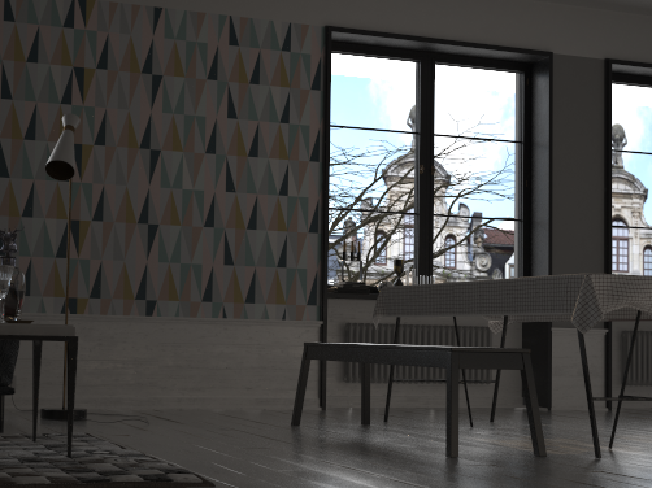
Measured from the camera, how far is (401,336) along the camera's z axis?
8.27m

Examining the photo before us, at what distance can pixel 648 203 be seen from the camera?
158ft

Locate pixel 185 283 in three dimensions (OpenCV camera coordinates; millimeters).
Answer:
(-918, 258, 7431)

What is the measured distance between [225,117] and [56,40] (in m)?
1.22

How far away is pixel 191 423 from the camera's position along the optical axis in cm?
617

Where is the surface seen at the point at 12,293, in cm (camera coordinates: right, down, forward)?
(-127, 20, 456)

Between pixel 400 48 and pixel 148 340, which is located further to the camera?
pixel 400 48

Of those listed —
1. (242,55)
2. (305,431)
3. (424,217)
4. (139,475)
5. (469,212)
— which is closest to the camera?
(139,475)

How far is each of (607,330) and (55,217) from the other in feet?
13.7

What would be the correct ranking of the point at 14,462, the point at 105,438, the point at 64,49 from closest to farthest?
the point at 14,462 < the point at 105,438 < the point at 64,49

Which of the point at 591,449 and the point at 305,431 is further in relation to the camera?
the point at 305,431

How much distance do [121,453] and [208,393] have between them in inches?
124

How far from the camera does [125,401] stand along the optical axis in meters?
7.19

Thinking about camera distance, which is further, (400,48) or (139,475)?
(400,48)

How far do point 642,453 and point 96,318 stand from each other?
11.2ft

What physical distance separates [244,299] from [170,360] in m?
0.65

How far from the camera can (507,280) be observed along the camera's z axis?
5593 millimetres

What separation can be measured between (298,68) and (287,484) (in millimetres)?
4580

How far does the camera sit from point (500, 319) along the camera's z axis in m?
7.03

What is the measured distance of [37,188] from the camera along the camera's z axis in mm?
7065

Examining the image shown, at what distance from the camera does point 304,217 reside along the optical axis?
782cm

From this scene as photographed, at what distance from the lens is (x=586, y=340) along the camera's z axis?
28.6ft

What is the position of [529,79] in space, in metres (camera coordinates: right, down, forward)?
(1.51, -1.23, 8.90)
